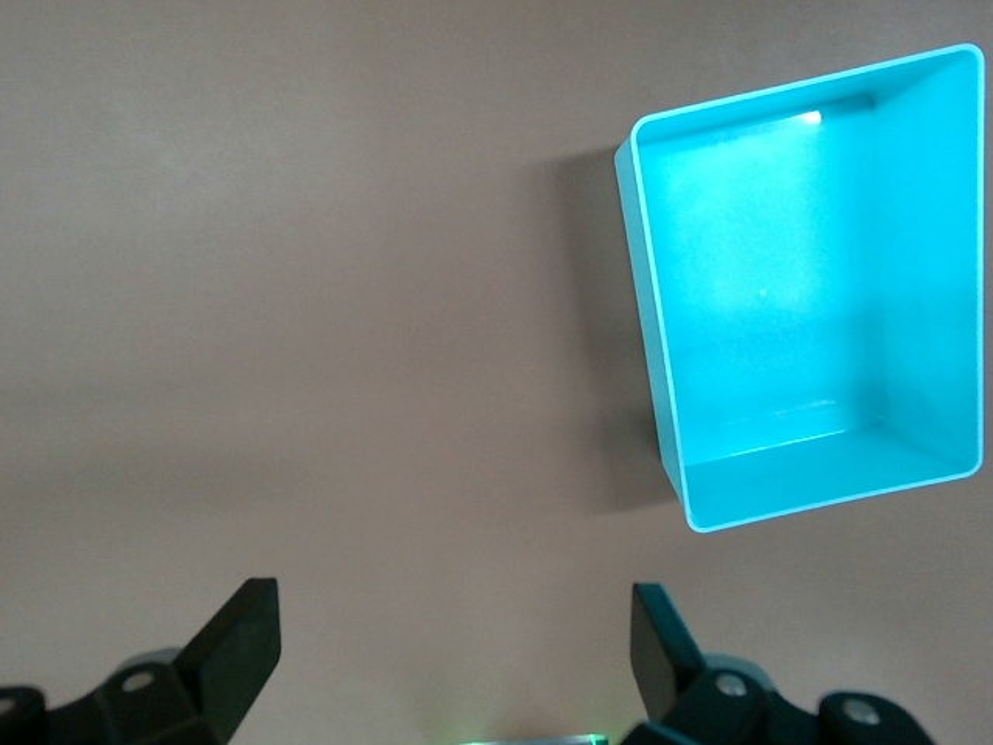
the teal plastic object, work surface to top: 10.3 centimeters
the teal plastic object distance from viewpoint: 53.1 centimeters
